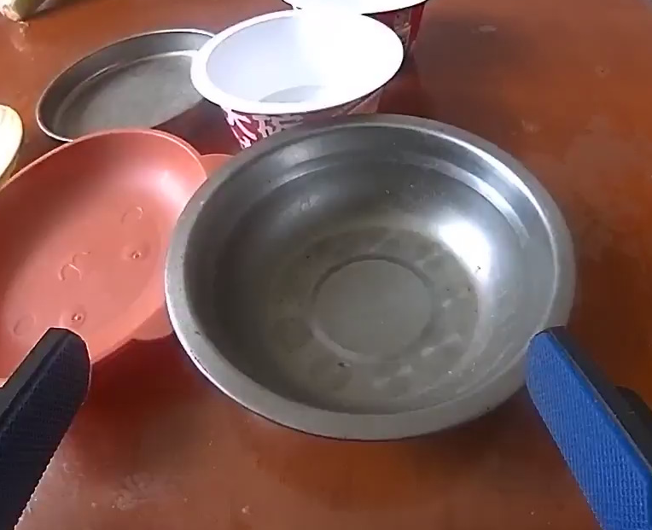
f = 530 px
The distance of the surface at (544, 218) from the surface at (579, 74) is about 7.9 inches.
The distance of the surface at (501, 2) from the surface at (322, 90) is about 8.4 inches.
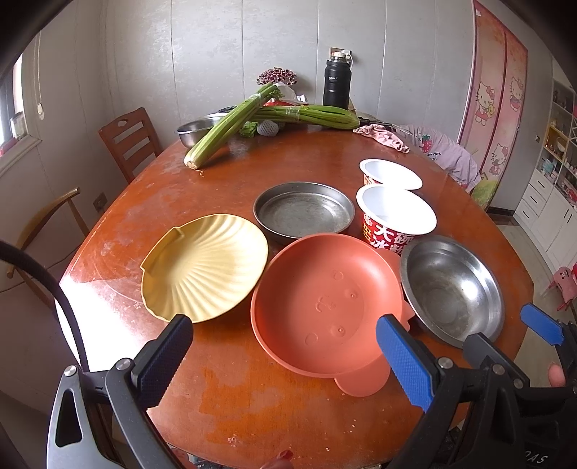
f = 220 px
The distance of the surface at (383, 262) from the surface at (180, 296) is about 8.6 inches.
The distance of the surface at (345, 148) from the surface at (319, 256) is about 16.5 inches.
